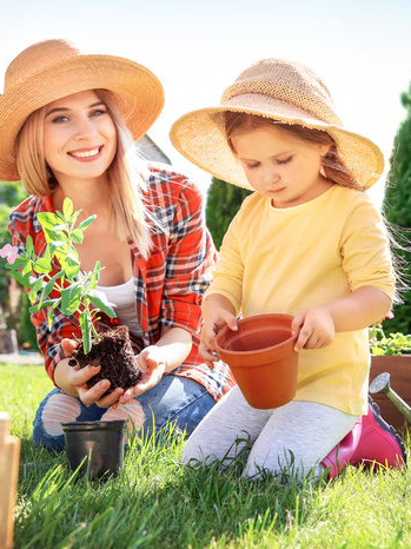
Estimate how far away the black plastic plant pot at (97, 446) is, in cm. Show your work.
Endpoints: (65, 449), (123, 449)
Actual span ≈ 18.0 cm
Span in pixels = 123 − 65 = 58 px
Focal length ≈ 640 px
Distance from the camera = focal length × actual span / span in pixels = 640 × 18.0 / 58 = 198.6 cm
